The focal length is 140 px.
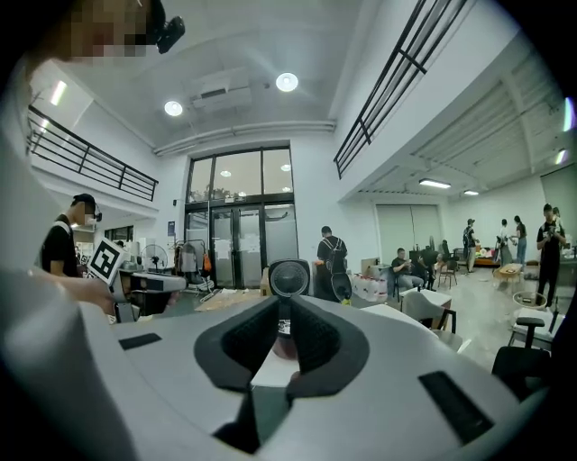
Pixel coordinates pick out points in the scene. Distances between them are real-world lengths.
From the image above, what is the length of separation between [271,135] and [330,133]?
1910 millimetres

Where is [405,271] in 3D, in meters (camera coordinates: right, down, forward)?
(2.796, 1.021, 2.514)

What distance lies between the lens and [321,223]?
3548 millimetres

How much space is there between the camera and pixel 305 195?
3664 millimetres

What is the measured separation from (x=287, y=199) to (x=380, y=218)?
9.247 feet

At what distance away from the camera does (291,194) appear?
385.3cm

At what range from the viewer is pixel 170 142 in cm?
341.4

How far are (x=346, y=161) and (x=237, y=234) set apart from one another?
11.595ft

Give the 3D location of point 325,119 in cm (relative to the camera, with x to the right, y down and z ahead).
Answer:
(119.9, -333.6, 344.3)

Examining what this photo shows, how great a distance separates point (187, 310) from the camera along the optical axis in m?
2.24

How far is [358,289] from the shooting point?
9.049ft

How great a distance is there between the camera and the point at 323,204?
360.0 cm

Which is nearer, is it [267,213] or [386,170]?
[386,170]

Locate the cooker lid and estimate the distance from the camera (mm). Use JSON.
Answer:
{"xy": [288, 277], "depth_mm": 829}

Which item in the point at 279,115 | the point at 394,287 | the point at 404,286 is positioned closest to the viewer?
the point at 404,286

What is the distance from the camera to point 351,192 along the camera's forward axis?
2860 millimetres

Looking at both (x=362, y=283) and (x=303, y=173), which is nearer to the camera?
(x=362, y=283)

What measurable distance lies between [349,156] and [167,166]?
5.75 metres
